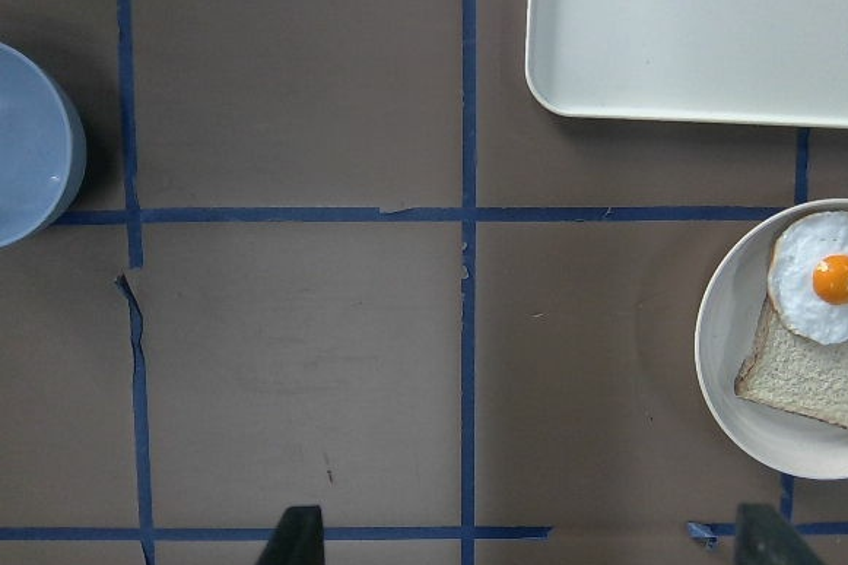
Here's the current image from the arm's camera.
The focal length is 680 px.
distance from fingertips to the bread at [841, 386]?
Answer: Roughly 40.8 cm.
